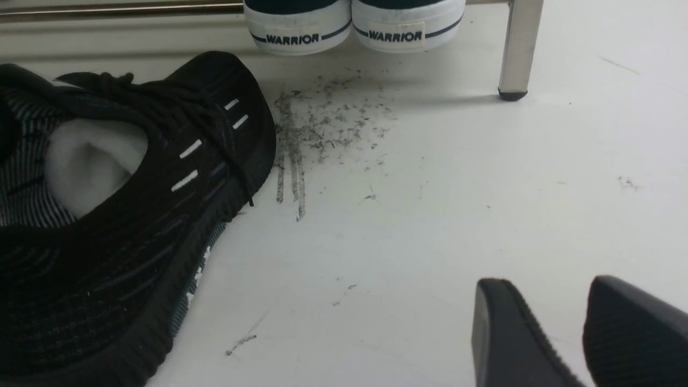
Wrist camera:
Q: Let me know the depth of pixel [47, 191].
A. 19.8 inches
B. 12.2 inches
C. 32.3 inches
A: B. 12.2 inches
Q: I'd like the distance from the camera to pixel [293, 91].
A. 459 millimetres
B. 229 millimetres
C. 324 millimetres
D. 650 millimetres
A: A. 459 millimetres
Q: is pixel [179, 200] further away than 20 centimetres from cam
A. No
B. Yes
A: B. Yes
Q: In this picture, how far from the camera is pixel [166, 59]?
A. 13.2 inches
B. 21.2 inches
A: B. 21.2 inches
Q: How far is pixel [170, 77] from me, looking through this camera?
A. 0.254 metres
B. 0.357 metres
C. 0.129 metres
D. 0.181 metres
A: B. 0.357 metres
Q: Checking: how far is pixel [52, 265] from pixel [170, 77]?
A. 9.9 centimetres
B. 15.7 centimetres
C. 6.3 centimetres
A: B. 15.7 centimetres
